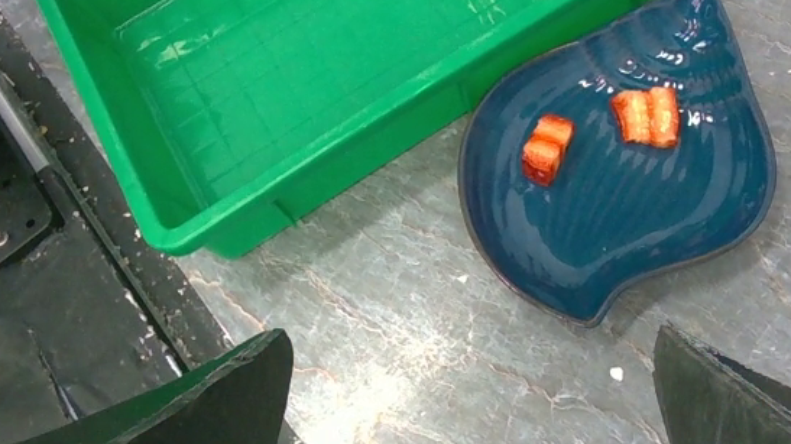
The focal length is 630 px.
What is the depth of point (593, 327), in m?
0.305
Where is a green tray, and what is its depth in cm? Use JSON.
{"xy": [281, 47], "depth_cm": 42.5}
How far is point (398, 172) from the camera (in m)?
0.382
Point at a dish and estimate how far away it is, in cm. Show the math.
Location: (647, 208)
Edges: (472, 238), (754, 97)
Apparent size = sqrt((754 - 472)^2 + (238 - 97)^2) = 315 px
Actual size ≈ 16.9 cm
Distance from the camera = focal length * actual size / apparent size = 630 * 16.9 / 315 = 33.8 cm
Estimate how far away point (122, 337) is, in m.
0.369
